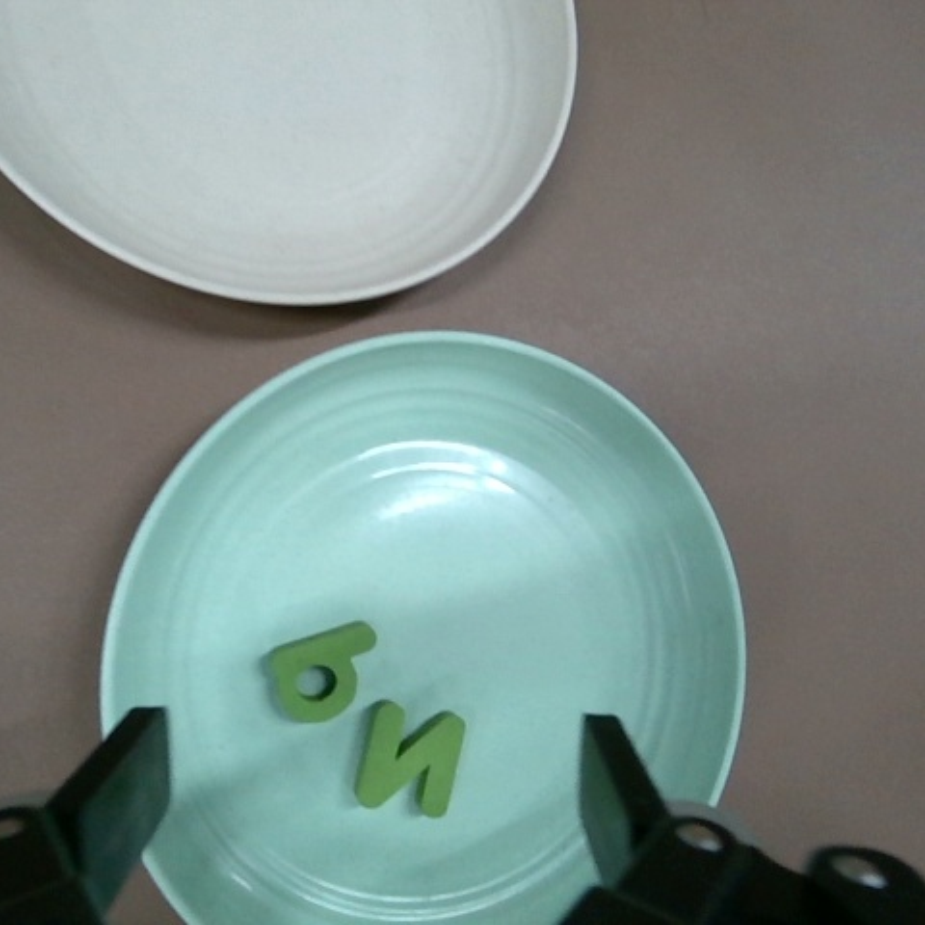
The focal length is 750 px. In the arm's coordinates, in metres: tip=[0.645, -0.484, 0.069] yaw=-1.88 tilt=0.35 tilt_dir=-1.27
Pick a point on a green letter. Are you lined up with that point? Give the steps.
Green letter: pixel (392, 760)
Going straight down, the gripper lands at: (329, 701)
Error right in the image ≈ 0.019 m
Error up in the image ≈ -0.018 m
Image right, in the arm's axes = (cos(yaw), sin(yaw)) = (cos(-1.88), sin(-1.88)) = (-0.304, -0.953)
Image up, in the arm's axes = (-sin(yaw), cos(yaw)) = (0.953, -0.304)
Move = error right × image right + error up × image up = 0.019 × (-0.304, -0.953) + (-0.018) × (0.953, -0.304) = (-0.023, -0.013) m
Target = tip + move = (0.645, -0.484) + (-0.023, -0.013) = (0.622, -0.497) m
Distance to move = √((-0.023)² + (-0.013)²) = 0.026 m
Lined up (within 0.02 m)? 0.026 ≥ 0.02, so no
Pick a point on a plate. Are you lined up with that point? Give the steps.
Plate: pixel (297, 153)
Going straight down, the gripper lands at: (329, 701)
Error right in the image ≈ -0.010 m
Error up in the image ≈ 0.174 m
Image right, in the arm's axes = (cos(yaw), sin(yaw)) = (cos(-1.88), sin(-1.88)) = (-0.304, -0.953)
Image up, in the arm's axes = (-sin(yaw), cos(yaw)) = (0.953, -0.304)
Move = error right × image right + error up × image up = -0.010 × (-0.304, -0.953) + 0.174 × (0.953, -0.304) = (0.169, -0.043) m
Target = tip + move = (0.645, -0.484) + (0.169, -0.043) = (0.814, -0.527) m
Distance to move = √(0.169² + (-0.043)²) = 0.174 m
Lined up (within 0.02 m)? 0.174 ≥ 0.02, so no
